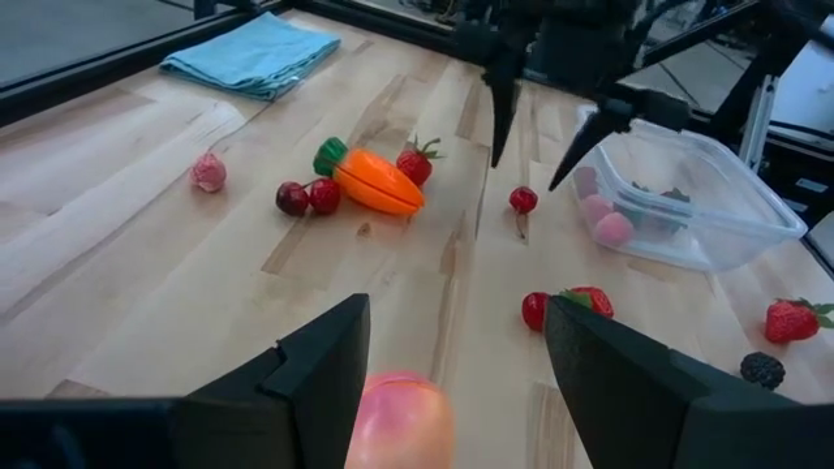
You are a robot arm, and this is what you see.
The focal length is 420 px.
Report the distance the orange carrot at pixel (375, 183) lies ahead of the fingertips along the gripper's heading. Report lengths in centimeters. 23.5 cm.
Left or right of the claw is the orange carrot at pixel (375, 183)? Left.
